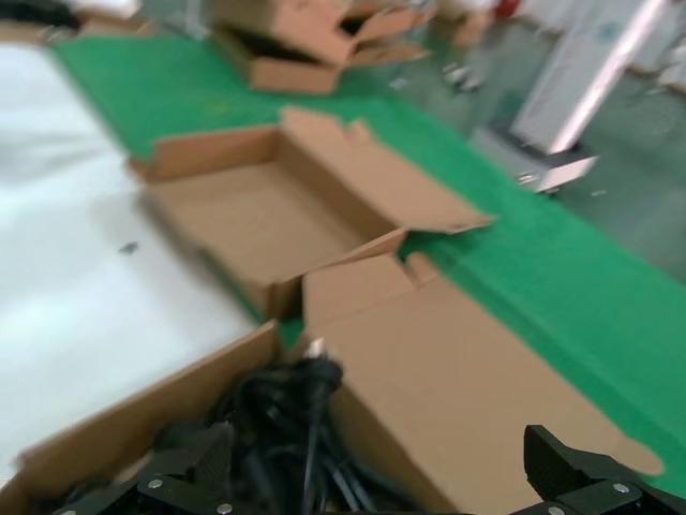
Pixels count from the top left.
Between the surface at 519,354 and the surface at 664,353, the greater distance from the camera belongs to the surface at 664,353.
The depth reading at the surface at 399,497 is 279 mm.
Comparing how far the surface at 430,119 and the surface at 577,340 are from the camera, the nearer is the surface at 577,340.
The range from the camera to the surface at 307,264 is 464 mm.
